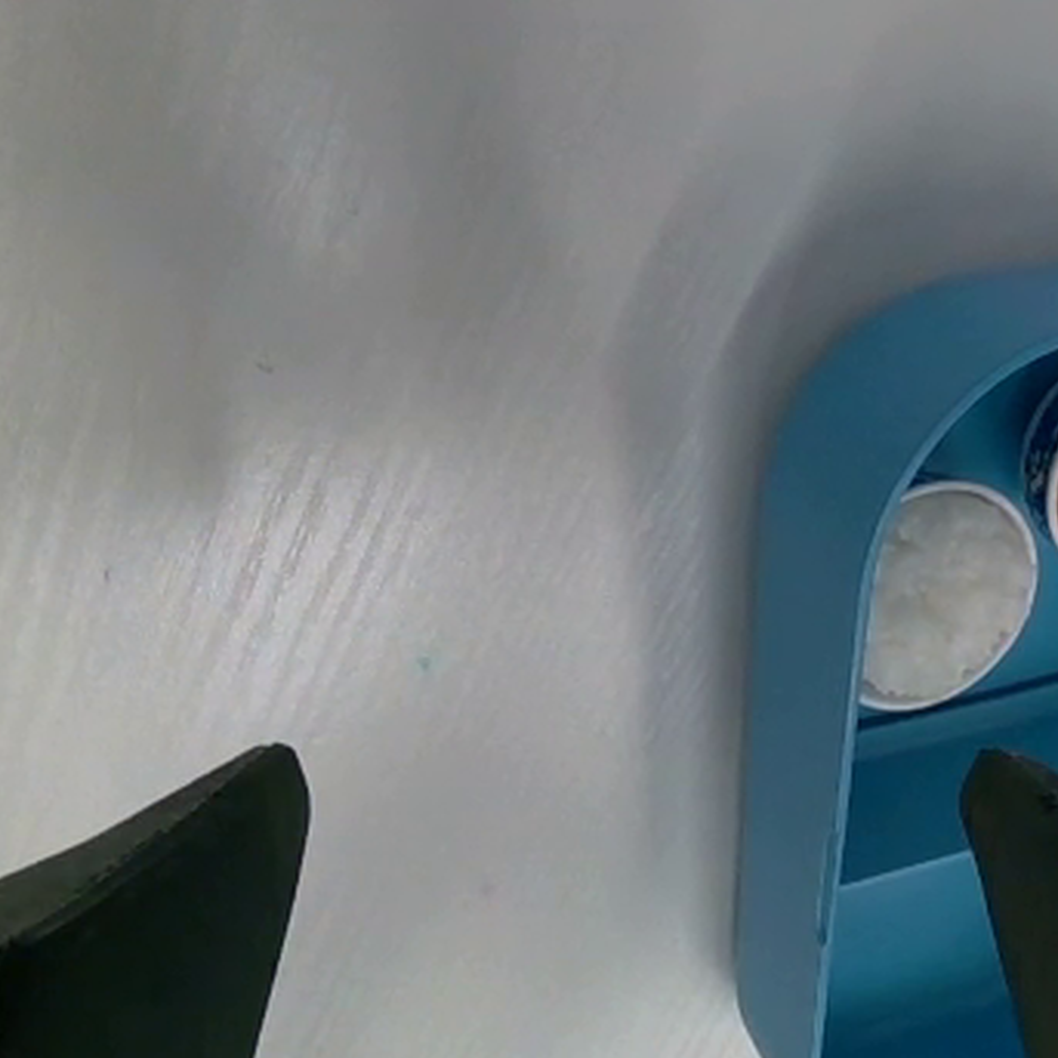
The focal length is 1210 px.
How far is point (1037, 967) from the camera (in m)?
0.126
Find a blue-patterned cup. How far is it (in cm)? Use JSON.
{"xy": [1056, 430], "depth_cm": 20.1}
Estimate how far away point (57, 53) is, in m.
0.146
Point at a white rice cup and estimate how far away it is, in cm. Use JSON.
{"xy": [979, 630], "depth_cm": 20.9}
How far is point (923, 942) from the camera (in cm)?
28.5
